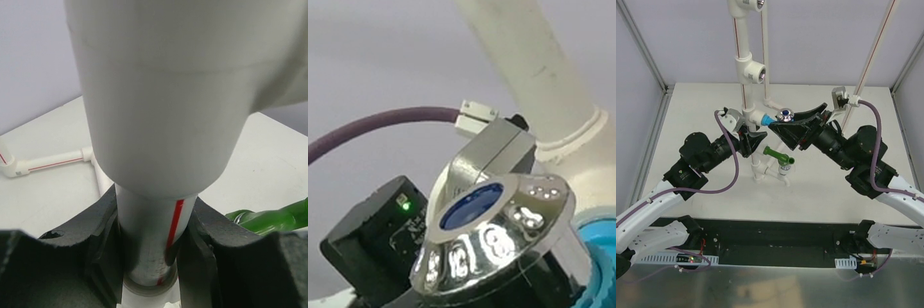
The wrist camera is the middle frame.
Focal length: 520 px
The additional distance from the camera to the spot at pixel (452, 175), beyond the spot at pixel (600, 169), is 37 mm.
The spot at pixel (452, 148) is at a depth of 744 mm.
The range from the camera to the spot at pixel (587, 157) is 189 mm.
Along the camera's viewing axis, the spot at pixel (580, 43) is 743 mm out.
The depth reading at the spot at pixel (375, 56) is 708 mm.
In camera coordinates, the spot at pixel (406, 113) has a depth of 258 mm.
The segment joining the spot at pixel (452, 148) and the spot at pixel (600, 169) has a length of 559 mm.
